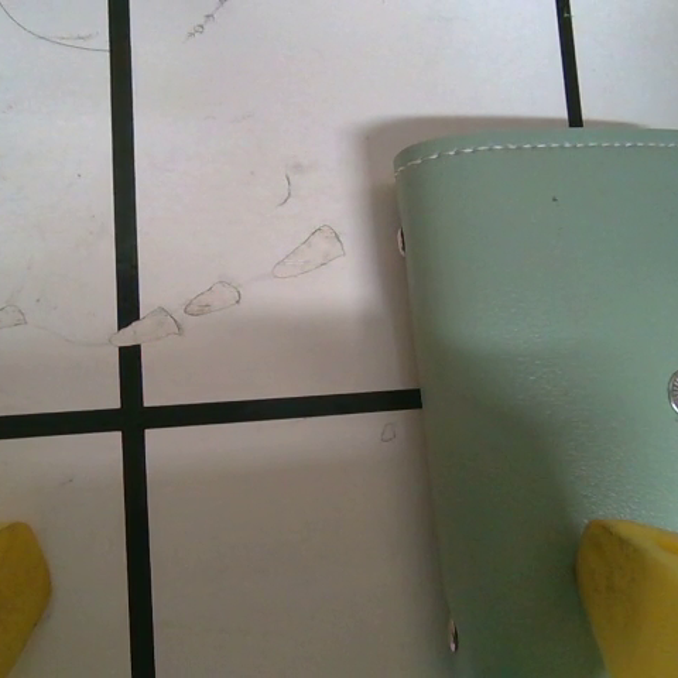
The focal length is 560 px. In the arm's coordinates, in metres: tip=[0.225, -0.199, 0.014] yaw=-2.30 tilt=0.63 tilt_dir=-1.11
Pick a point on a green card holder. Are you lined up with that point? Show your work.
Green card holder: pixel (578, 283)
Spot straight below the gripper: (290, 533)
Gap right in the picture ≈ 0.046 m
Gap up in the picture ≈ 0.046 m
Picture right, in the arm's axes = (cos(yaw), sin(yaw)) = (cos(-2.30), sin(-2.30)) = (-0.666, -0.746)
Picture up, in the arm's axes = (-sin(yaw), cos(yaw)) = (0.746, -0.666)
Move = gap right × picture right + gap up × picture up = 0.046 × (-0.666, -0.746) + 0.046 × (0.746, -0.666) = (0.004, -0.065) m
Target = tip + move = (0.225, -0.199) + (0.004, -0.065) = (0.229, -0.264) m
Length of the move = √(0.004² + (-0.065)²) = 0.065 m
Lined up (within 0.02 m)? 0.065 ≥ 0.02, so no
